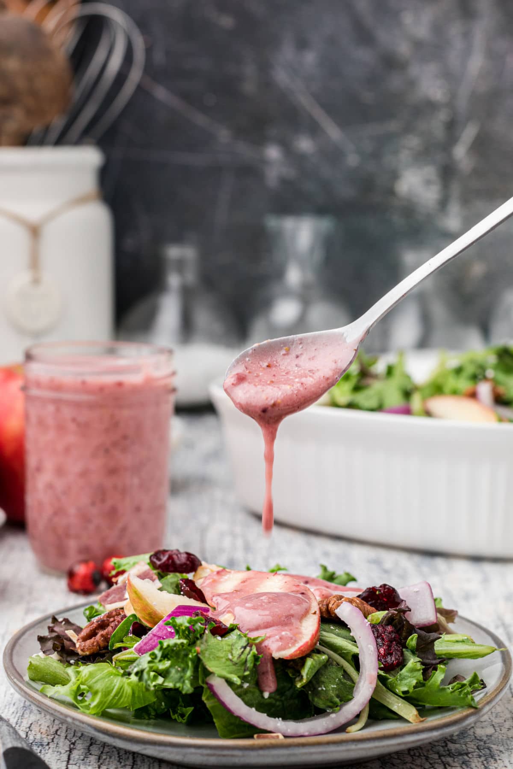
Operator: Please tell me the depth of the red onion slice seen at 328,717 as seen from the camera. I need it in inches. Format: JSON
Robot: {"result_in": 21.1}
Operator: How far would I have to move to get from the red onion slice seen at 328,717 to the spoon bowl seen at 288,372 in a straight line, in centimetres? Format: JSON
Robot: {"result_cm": 16.7}
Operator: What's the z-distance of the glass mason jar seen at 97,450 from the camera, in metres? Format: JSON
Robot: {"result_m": 0.772}
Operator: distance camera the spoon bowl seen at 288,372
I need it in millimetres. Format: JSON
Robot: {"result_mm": 636}
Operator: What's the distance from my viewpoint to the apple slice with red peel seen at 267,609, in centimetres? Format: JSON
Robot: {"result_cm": 55.9}
